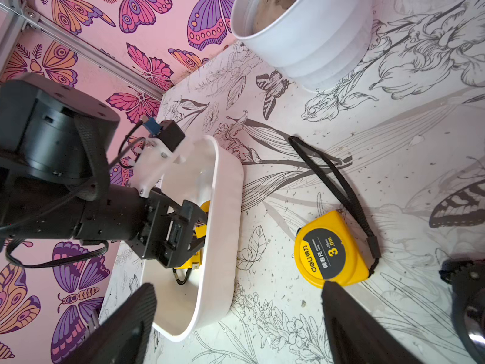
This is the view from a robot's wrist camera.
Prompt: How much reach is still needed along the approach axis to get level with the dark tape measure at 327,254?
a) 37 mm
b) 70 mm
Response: b) 70 mm

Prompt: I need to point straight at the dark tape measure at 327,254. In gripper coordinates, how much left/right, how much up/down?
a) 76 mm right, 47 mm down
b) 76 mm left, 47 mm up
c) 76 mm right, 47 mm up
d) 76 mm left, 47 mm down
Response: a) 76 mm right, 47 mm down

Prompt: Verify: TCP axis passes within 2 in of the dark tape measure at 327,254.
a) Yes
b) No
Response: b) No

